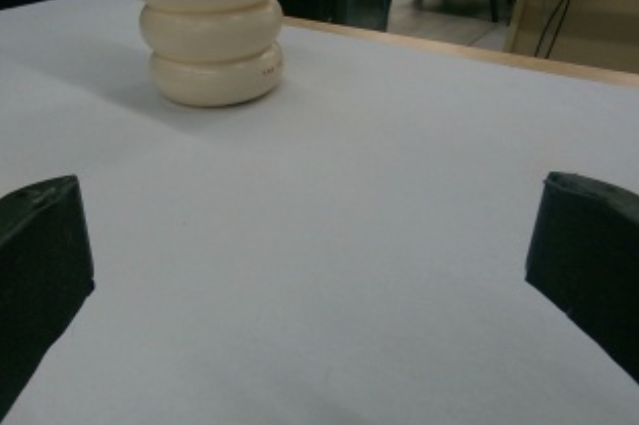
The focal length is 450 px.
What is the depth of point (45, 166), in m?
0.264
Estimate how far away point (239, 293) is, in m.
0.180
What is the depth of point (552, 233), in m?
0.077
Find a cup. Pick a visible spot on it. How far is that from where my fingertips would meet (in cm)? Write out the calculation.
Where the fingertips would meet: at (311, 223), depth ≈ 11.2 cm
Cup: at (207, 29), depth ≈ 29.0 cm
Ahead = object depth − fingertip depth = 29.0 − 11.2 = 17.8 cm
Right of the fingertips ≈ -5.4 cm
Down from the fingertips ≈ -11.6 cm
Straight-line distance = √(ahead² + right² + down²) = √(17.8² + (-5.4)² + (-11.6)²) = 21.9 cm
